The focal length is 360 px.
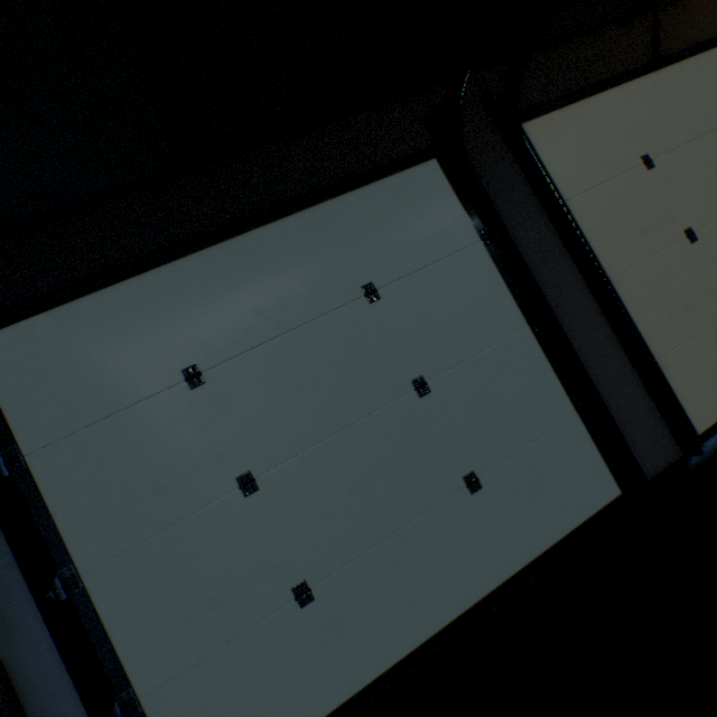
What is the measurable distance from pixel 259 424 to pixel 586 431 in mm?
1648

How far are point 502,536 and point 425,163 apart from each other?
1933mm

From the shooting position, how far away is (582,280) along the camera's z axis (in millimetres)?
2021

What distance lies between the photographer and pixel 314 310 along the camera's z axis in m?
1.70

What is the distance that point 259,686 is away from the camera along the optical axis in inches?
56.7

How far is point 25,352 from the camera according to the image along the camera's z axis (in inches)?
57.6

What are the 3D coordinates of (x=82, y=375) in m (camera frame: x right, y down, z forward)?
(-1.15, 0.07, 1.49)

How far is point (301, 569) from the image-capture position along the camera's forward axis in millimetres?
1528

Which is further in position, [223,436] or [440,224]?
[440,224]

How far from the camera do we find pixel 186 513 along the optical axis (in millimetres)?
1482

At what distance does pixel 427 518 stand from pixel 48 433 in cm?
163

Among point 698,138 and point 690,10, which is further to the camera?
point 690,10

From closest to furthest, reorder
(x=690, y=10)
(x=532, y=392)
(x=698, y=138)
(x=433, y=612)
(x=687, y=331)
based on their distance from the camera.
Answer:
(x=433, y=612) < (x=532, y=392) < (x=687, y=331) < (x=698, y=138) < (x=690, y=10)

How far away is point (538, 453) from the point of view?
1.80m

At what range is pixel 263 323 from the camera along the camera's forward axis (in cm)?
165

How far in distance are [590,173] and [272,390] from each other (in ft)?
7.23

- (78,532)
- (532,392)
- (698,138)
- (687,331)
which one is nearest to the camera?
(78,532)

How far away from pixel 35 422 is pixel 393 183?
76.3 inches

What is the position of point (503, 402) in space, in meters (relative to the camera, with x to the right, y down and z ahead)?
(0.73, 0.22, 1.80)

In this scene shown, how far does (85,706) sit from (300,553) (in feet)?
2.86

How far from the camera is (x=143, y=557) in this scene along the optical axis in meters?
1.43

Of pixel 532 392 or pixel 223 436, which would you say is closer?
pixel 223 436

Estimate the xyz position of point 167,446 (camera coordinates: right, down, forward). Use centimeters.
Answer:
(-80, 37, 151)
